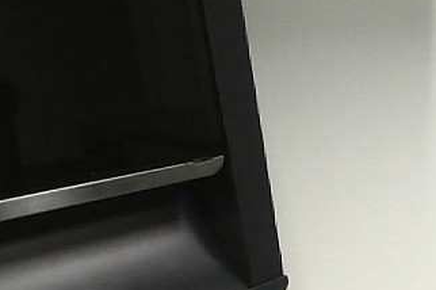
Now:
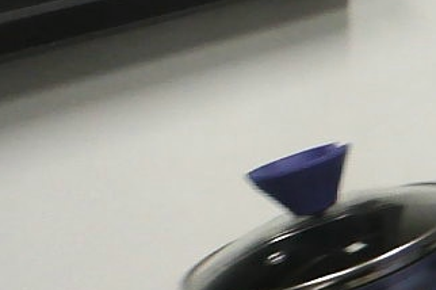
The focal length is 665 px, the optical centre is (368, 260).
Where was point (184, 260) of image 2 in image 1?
out of view
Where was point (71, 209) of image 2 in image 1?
out of view
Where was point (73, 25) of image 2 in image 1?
out of view
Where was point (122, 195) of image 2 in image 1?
out of view
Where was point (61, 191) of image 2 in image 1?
out of view
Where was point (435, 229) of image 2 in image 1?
out of view
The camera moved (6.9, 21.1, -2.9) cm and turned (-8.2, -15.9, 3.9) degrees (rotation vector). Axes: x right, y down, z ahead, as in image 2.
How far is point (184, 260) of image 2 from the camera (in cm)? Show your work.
Same point in image 1: out of view, so can't triangulate
Depth by eye ≈ 58.7 cm
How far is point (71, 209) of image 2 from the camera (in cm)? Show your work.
Same point in image 1: out of view, so can't triangulate
Depth by eye ≈ 53.6 cm
